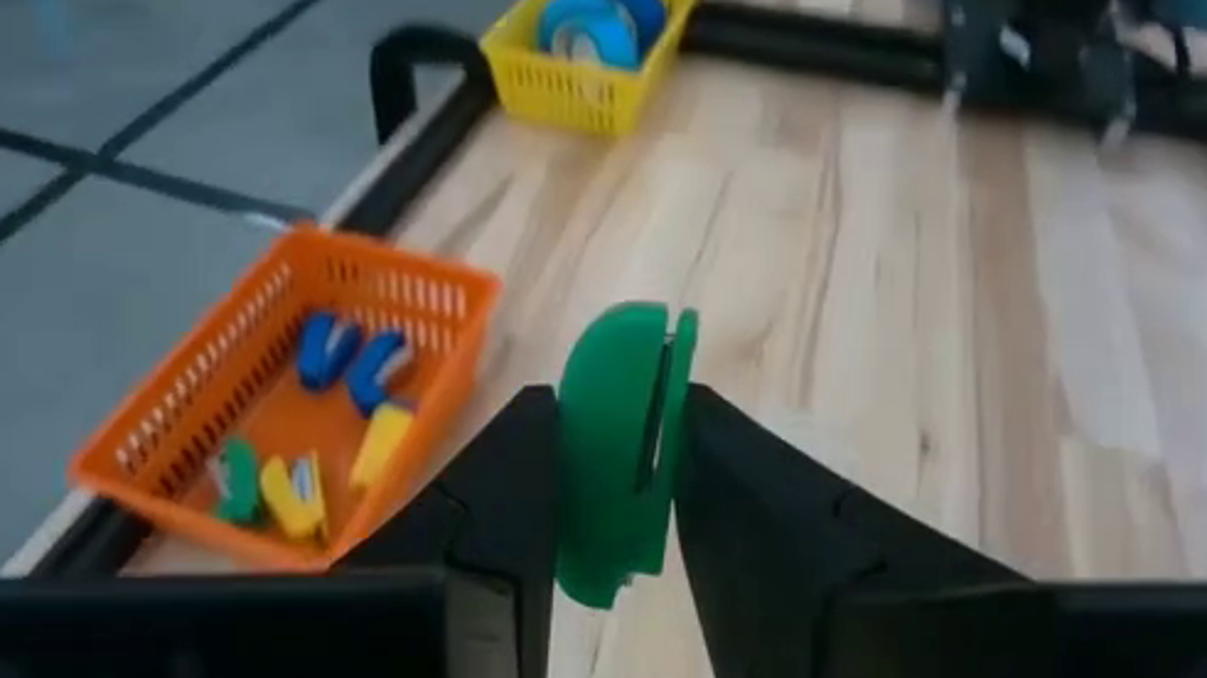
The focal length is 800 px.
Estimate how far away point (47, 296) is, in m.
1.632
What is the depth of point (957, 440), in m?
0.362
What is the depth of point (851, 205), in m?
0.489
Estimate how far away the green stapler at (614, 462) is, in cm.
10.9
